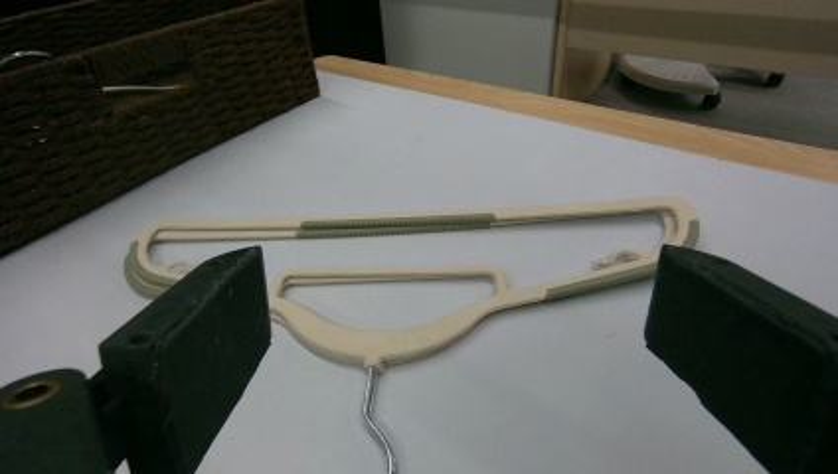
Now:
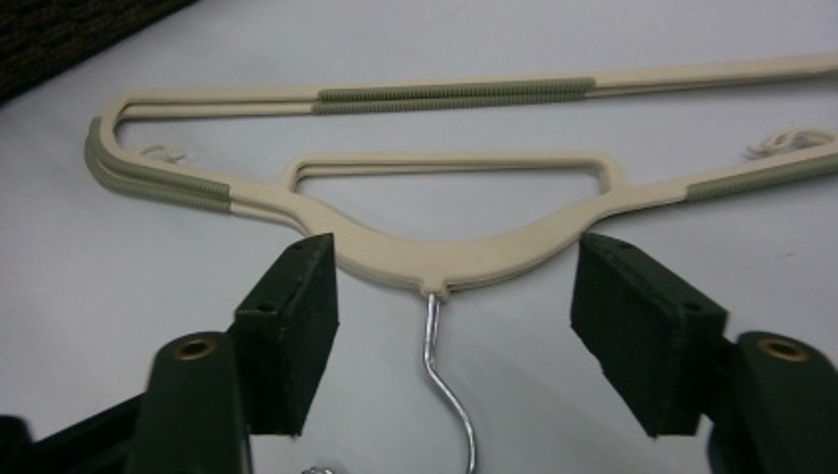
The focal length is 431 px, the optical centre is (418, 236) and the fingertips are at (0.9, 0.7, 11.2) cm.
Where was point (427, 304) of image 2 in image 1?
[368, 374]
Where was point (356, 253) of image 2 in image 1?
[321, 339]
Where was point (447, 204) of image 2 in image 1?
[388, 304]
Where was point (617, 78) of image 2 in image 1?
[510, 213]
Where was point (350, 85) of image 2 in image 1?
[324, 218]
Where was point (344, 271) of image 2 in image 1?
[313, 353]
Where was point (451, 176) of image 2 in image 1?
[394, 284]
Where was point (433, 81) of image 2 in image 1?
[384, 215]
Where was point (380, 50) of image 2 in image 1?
[348, 189]
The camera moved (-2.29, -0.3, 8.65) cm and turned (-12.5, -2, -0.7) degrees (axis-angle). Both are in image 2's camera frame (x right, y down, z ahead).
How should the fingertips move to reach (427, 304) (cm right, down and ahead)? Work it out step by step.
Match in image 1: (368, 374)
Lens distortion: small
Without the rotation = (368, 374) rotated by (12.5, 2, 0.7) degrees = (384, 275)
Parallax in x = 384 - 427 = -43 px
Pixels from centre = 384 - 418 = -34 px
Depth = (focal length * move right - pixels from centre * move ahead) / parallax = (431 * (-2.29) - (-34) * 8.65) / (-43) = (-986.99 - (-294.1)) / (-43) = -692.89 / (-43) = 16.1 cm
Right of the camera = (x - centre x) * depth / focal length = (427 - 418) * 16.1 / 431 = 0.3 cm
Down from the camera = (y - centre y) * depth / focal length = (304 - 236) * 16.1 / 431 = 2.5 cm
Offset = (right, down, depth) - fingertips = (0.3, 2.5, 16.1) - (0.9, 0.7, 11.2) = (-0.6, 1.8, 4.9) cm
Between the fingers? no
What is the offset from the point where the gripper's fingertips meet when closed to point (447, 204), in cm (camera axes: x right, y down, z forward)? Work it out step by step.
Match in image 1: (388, 304)
Lens distortion: small
Without the rotation = (388, 304) rotated by (12.5, 2, 0.7) degrees = (403, 209)
Parallax in x = 403 - 447 = -44 px
Pixels from centre = 403 - 418 = -15 px
Depth = (focal length * move right - pixels from centre * move ahead) / parallax = (431 * (-2.29) - (-15) * 8.65) / (-44) = (-986.99 - (-129.75)) / (-44) = -857.24 / (-44) = 19.5 cm
Right of the camera = (x - centre x) * depth / focal length = (447 - 418) * 19.5 / 431 = 1.3 cm
Down from the camera = (y - centre y) * depth / focal length = (204 - 236) * 19.5 / 431 = -1.4 cm
Offset = (right, down, depth) - fingertips = (1.3, -1.4, 19.5) - (0.9, 0.7, 11.2) = (0.4, -2.1, 8.3) cm
Between the fingers? no
